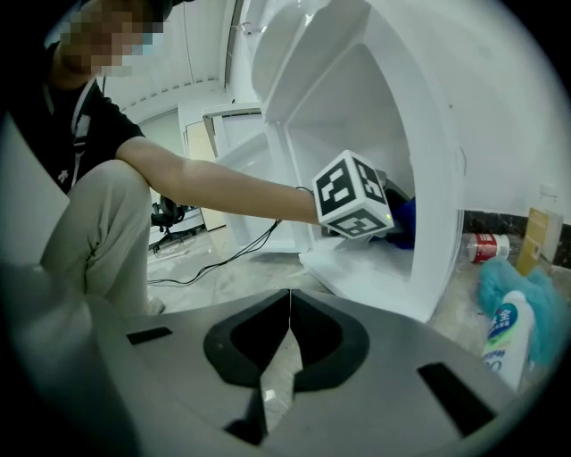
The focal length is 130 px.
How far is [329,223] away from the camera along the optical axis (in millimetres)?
155

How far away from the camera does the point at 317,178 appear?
170 mm

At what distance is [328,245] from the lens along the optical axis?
334mm

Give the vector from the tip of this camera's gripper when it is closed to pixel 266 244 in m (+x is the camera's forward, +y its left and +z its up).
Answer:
(0.324, 0.059, -0.007)

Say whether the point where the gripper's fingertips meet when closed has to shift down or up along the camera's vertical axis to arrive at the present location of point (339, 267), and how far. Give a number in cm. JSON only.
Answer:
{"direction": "down", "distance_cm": 3.0}

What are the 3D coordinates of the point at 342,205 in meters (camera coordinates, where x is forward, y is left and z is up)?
(0.132, -0.057, 0.020)

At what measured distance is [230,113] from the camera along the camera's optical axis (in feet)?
1.970

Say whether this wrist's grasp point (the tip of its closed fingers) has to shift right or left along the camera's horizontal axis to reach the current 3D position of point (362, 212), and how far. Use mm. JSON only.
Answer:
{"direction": "right", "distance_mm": 84}

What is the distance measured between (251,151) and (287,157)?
0.138m

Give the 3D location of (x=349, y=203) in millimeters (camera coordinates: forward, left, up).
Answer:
(124, -61, 21)

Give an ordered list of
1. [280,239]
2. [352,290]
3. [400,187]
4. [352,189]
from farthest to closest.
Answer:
[280,239], [400,187], [352,290], [352,189]

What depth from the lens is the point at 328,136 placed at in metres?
0.290

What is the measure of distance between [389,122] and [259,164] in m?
0.339

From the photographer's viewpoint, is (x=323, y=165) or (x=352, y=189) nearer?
(x=352, y=189)

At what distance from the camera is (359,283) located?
0.196m

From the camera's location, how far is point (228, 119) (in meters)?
0.612

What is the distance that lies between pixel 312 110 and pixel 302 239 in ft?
0.968

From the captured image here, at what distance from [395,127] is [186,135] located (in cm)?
272.9

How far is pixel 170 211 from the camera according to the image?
1.322 m

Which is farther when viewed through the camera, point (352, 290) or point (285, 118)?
point (285, 118)

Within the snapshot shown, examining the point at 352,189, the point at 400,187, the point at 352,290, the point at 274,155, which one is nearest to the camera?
the point at 352,189

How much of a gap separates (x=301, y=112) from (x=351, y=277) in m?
0.325

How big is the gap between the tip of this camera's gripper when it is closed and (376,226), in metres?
0.128

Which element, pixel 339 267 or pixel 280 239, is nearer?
pixel 339 267

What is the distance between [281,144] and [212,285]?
0.484 meters

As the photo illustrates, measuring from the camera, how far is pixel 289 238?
0.383m

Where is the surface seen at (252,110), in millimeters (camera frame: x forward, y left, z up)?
(626, 199, 667)
